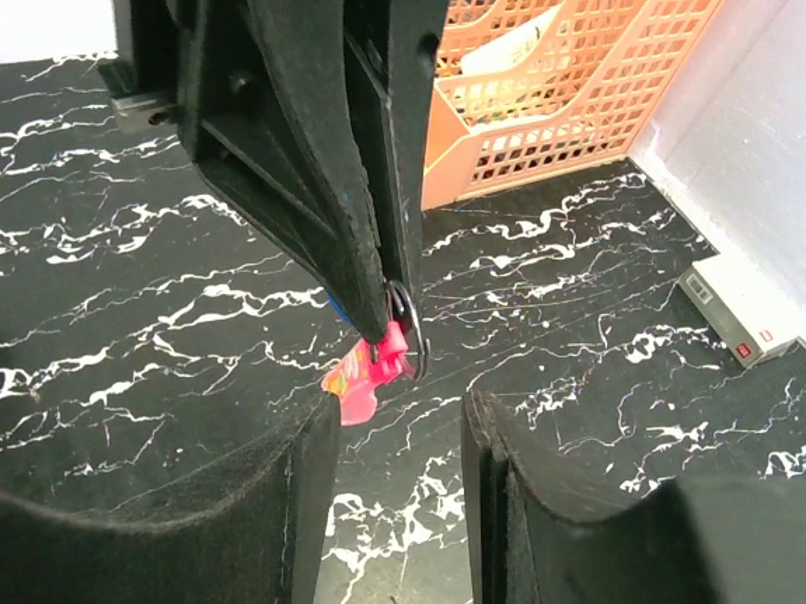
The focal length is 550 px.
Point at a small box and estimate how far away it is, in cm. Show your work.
Location: (735, 304)
Edge pixels: (703, 259), (778, 355)
Apparent span = sqrt((778 - 703)^2 + (355 - 259)^2) = 122 px
Physical span ≈ 11.8 cm
Depth = focal length * physical span / apparent span = 550 * 11.8 / 122 = 53.2 cm
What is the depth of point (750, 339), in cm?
52.7
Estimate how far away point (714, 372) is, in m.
0.533
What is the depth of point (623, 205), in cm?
63.6
